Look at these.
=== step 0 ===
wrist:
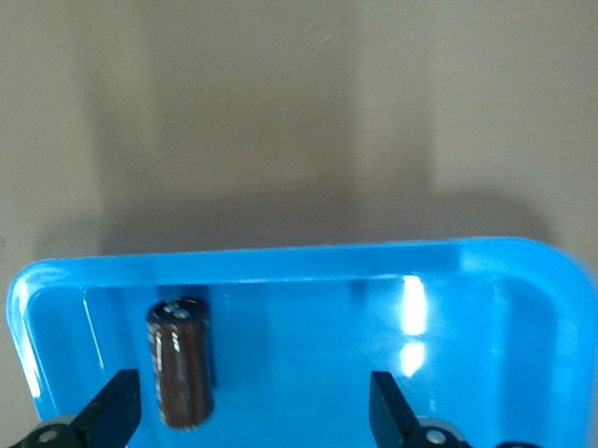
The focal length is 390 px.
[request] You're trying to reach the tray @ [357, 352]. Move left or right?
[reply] right
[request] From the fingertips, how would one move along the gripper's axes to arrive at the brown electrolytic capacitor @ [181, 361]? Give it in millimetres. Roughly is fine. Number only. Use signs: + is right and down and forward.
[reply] [-36, -6, 20]
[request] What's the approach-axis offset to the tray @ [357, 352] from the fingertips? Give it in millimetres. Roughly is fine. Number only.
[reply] 29
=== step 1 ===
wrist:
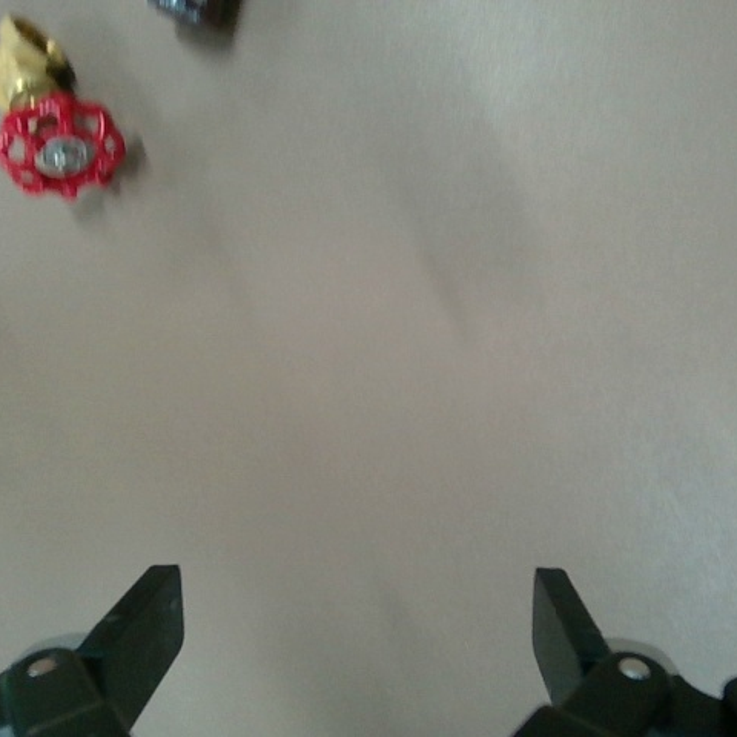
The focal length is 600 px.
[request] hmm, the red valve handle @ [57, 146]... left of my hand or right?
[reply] left
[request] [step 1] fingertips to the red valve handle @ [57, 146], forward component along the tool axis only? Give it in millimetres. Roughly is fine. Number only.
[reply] 95
